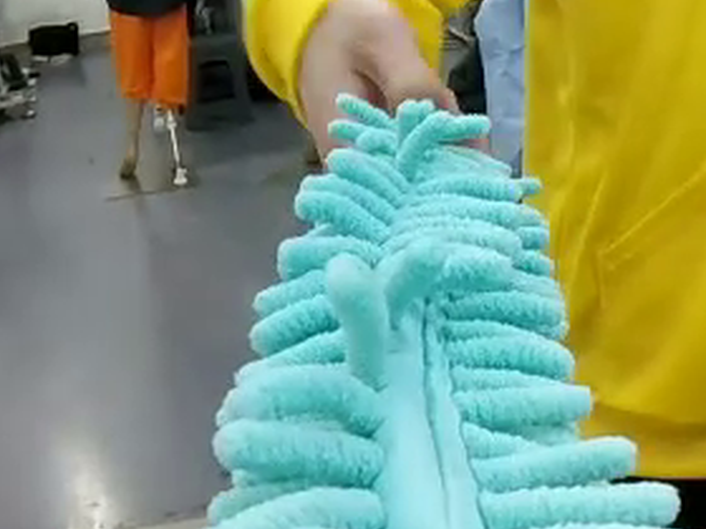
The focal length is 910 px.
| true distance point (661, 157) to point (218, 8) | 4.05 m |
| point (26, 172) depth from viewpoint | 3.91 m |
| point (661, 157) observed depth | 0.62 m |
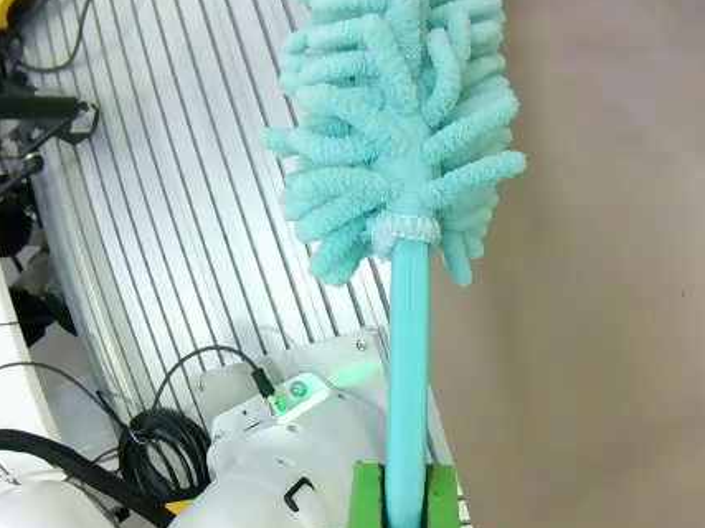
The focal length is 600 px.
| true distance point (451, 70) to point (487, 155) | 0.02 m |
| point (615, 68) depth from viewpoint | 0.32 m |
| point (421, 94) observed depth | 0.14 m |
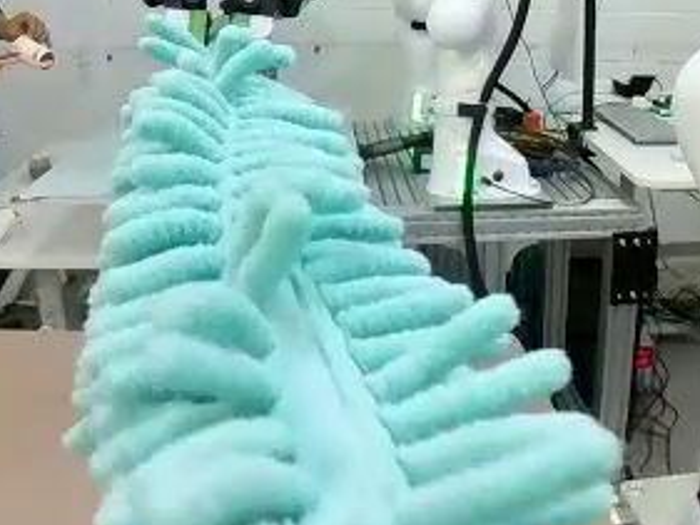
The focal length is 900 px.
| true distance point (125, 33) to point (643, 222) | 2.15 m |
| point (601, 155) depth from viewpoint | 1.89 m |
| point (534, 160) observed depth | 1.93 m |
